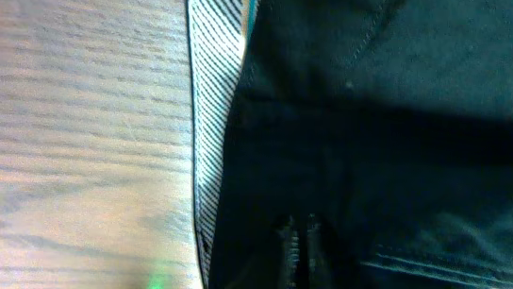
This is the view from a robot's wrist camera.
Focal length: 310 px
Lining the jaws up with the garment seen at x=414, y=133 requires a translation of 5.4 cm to the right and 0.2 cm up.
To be level with the garment seen at x=414, y=133, the gripper must still advance 5.8 cm.
